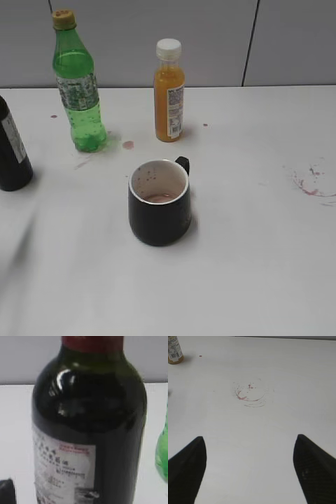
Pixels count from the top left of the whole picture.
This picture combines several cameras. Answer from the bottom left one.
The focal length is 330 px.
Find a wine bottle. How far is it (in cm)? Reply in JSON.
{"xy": [88, 432], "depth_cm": 14.5}
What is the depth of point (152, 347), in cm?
49.4
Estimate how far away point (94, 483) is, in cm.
16.1
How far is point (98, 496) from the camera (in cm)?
16.7
